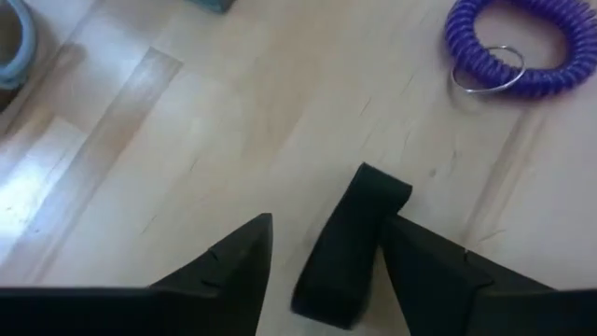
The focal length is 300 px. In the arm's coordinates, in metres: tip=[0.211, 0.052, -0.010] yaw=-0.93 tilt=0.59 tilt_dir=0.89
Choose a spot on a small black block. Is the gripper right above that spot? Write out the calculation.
Small black block: pixel (330, 297)
Going straight down, the gripper lands at: (328, 223)
Offset right in the image ≈ 0.000 m
Offset up in the image ≈ -0.023 m
Image right, in the arm's axes = (cos(yaw), sin(yaw)) = (cos(-0.93), sin(-0.93)) = (0.598, -0.802)
Image up, in the arm's axes = (-sin(yaw), cos(yaw)) = (0.802, 0.598)
Move = offset right × image right + offset up × image up = 0.000 × (0.598, -0.802) + (-0.023) × (0.802, 0.598) = (-0.018, -0.014) m
New position = tip + move = (0.211, 0.052) + (-0.018, -0.014) = (0.193, 0.038) m
Length of the move = √((-0.018)² + (-0.014)²) = 0.023 m
Lined up (within 0.02 m)? 0.023 ≥ 0.02, so no
